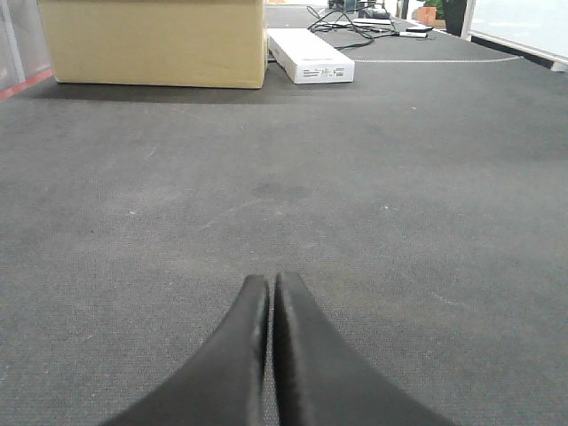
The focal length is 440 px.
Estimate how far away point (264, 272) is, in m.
0.387
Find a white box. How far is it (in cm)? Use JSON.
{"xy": [308, 59], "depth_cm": 103.9}
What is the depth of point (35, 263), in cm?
39.6
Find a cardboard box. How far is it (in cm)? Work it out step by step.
Location: (206, 43)
Opposite edges: (48, 43), (265, 43)
Apparent size = 265 - 48 = 217 px
Physical size ≈ 44.8 cm
Distance from the camera = focal length × physical size / apparent size = 440 × 44.8 / 217 = 90.8 cm
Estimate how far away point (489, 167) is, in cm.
59.9
